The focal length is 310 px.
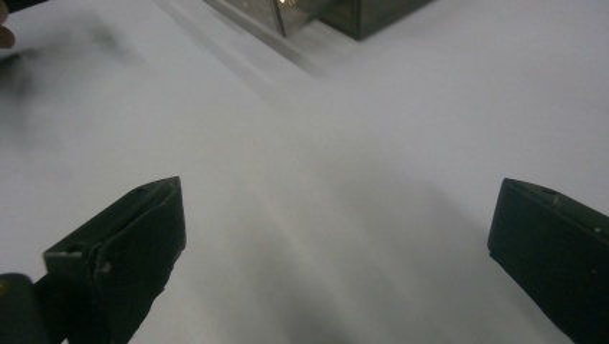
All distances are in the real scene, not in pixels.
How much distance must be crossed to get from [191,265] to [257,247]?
3.3 cm

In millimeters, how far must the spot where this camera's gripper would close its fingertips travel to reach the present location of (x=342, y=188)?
57

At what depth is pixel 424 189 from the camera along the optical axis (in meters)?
0.162

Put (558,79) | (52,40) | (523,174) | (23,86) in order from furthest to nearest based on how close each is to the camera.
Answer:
(52,40) → (23,86) → (558,79) → (523,174)

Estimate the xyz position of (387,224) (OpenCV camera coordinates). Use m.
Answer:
(0.041, 0.026, 0.153)

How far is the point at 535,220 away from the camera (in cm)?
7.3

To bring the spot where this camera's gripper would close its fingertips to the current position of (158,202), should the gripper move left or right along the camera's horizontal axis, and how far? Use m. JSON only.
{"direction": "left", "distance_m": 0.044}

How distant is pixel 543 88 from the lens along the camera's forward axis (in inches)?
7.69

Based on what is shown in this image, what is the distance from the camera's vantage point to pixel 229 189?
17.7 cm

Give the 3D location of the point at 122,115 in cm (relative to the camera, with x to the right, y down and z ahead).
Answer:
(-13.3, -4.1, 22.7)

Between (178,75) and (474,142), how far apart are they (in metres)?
0.219

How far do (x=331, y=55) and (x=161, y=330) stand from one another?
0.691 feet

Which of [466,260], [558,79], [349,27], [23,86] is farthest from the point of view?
[23,86]

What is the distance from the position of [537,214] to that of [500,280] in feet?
0.244

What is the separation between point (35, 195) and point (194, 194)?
10.4cm

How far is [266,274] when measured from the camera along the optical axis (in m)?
0.145

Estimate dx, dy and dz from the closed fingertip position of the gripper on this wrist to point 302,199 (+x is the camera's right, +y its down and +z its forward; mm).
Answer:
(-10, 9, 55)

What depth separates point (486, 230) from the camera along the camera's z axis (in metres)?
0.145

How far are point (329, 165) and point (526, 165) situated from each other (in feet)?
0.340

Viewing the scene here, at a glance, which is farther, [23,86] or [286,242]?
[23,86]

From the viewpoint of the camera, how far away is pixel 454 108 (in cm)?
19.4

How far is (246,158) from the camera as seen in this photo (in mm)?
189

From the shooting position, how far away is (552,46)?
218 mm

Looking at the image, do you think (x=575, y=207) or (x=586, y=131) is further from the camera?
(x=586, y=131)

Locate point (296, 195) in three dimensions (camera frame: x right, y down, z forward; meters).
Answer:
(-0.004, 0.013, 0.169)

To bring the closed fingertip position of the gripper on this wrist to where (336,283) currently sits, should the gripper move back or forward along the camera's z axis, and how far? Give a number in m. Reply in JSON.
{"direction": "forward", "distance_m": 0.026}

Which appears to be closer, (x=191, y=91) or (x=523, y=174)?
(x=523, y=174)
